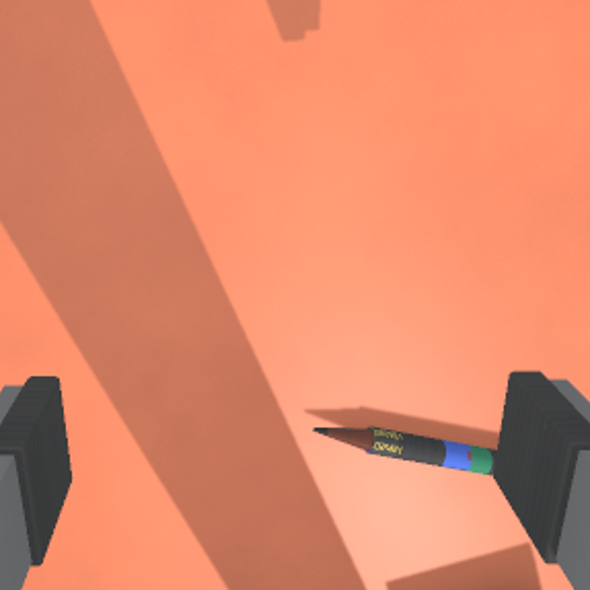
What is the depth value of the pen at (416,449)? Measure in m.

Looking through the camera, the pen at (416,449) is about 0.231 meters away.

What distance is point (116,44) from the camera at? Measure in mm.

The distance from the camera to point (116,44) is 165 millimeters.

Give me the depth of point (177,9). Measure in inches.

Point (177,9) is at a depth of 6.5 inches.

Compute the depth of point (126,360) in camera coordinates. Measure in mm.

Relative to the camera, point (126,360) sits at a depth of 208 millimeters.

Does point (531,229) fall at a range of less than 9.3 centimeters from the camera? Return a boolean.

false

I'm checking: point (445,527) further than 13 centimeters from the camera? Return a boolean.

true

